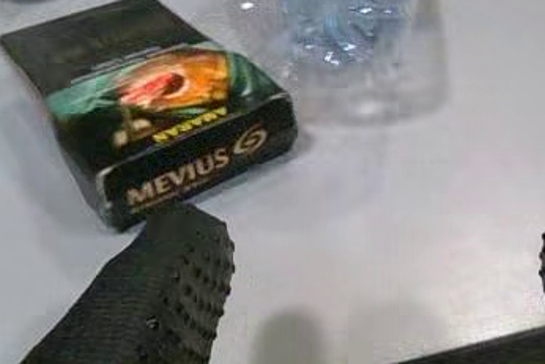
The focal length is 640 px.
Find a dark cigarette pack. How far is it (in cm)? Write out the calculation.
Position in the image: (164, 114)
Edges: (58, 134), (231, 52)
Size in pixels = √((231 - 58)² + (134 - 52)²) = 191 px
Physical size ≈ 5.6 cm
Depth = focal length × physical size / size in pixels = 640 × 5.6 / 191 = 18.8 cm
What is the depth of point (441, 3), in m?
0.27
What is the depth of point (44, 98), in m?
0.18
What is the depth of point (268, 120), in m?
0.18
